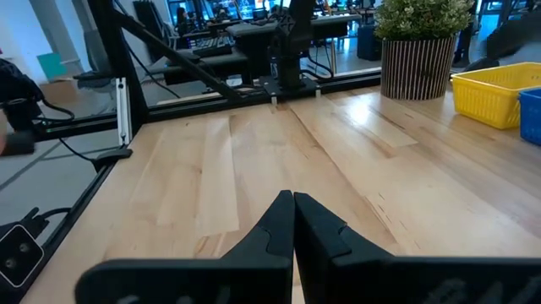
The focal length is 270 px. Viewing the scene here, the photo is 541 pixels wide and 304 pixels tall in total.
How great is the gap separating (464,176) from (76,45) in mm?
4674

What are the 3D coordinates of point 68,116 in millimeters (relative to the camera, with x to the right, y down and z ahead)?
(-463, -86, 632)

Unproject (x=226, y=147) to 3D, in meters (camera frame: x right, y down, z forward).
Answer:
(-0.072, -0.011, 0.461)

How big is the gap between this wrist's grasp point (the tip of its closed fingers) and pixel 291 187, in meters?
0.231

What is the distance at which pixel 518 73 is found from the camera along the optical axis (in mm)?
477

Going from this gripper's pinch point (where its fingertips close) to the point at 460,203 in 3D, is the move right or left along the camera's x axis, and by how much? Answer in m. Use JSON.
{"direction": "right", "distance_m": 0.186}

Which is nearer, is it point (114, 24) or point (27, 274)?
point (27, 274)

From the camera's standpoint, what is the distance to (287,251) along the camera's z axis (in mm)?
62

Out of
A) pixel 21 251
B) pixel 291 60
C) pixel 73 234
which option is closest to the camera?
pixel 21 251

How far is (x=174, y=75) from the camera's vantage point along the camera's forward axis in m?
0.849

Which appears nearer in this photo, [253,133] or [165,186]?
[165,186]

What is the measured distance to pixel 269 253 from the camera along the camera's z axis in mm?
60

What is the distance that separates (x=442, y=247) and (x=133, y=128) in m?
0.571

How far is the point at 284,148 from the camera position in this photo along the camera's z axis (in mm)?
434

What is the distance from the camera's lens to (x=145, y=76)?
0.632 metres

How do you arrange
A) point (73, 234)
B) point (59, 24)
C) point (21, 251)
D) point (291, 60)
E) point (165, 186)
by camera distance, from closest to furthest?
point (21, 251)
point (73, 234)
point (165, 186)
point (291, 60)
point (59, 24)

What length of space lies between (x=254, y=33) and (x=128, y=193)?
0.725 metres

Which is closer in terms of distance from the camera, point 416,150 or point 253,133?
point 416,150

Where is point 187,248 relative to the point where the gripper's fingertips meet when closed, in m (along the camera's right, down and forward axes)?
(-0.090, 0.074, 0.159)

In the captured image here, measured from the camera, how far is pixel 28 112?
1.910 feet

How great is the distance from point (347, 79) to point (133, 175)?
520 mm

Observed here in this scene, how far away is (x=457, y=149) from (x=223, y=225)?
0.327 m

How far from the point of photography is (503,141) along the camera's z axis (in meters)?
0.379

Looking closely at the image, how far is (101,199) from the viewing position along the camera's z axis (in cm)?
36.5

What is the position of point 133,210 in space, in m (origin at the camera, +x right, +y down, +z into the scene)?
(-0.166, 0.069, 0.335)

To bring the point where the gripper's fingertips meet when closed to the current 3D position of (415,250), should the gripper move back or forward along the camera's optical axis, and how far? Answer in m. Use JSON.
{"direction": "forward", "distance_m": 0.129}

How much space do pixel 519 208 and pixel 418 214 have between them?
98mm
